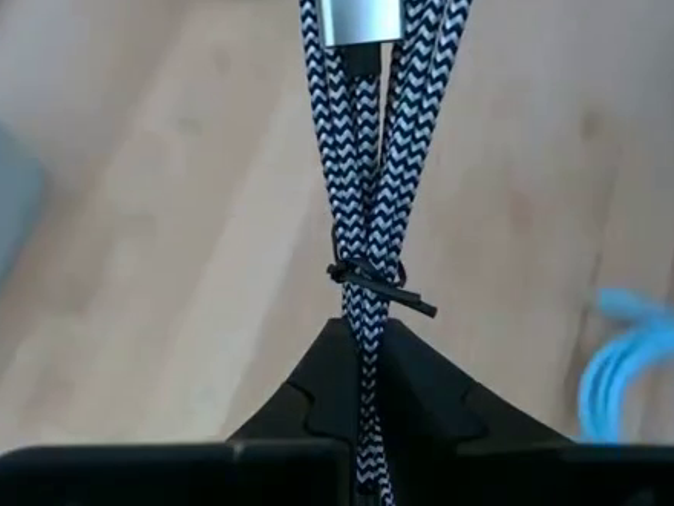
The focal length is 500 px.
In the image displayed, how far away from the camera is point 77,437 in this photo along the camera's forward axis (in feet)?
0.96

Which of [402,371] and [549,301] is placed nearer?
[402,371]

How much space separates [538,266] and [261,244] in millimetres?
180

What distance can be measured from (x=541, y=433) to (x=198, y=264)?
28.4cm

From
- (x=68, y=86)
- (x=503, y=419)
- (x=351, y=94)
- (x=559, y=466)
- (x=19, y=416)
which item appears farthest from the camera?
(x=68, y=86)

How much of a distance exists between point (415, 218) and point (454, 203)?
0.03 metres

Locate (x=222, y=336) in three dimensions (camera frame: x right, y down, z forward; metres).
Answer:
(-0.072, 0.052, 0.309)

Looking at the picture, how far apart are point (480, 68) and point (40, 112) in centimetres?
31.9

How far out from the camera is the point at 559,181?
0.34 meters

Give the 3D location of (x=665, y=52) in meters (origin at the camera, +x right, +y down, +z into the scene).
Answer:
(0.238, -0.145, 0.366)

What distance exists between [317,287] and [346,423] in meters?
0.26

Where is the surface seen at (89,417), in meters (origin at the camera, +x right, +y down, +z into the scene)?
(-0.151, 0.101, 0.296)

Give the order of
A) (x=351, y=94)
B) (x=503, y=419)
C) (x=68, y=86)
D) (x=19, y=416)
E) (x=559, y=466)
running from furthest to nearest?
(x=68, y=86), (x=19, y=416), (x=351, y=94), (x=503, y=419), (x=559, y=466)

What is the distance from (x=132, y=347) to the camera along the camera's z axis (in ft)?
1.01

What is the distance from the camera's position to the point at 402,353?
0.09m

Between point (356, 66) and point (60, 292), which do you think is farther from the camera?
point (60, 292)

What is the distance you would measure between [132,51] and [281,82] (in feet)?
0.38

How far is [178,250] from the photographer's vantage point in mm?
323

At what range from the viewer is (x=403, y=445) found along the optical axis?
0.08 m

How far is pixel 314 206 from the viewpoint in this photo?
0.33m

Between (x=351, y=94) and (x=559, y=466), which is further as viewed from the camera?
(x=351, y=94)

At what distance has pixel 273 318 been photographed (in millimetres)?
313

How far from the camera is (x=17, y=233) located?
1.031 feet
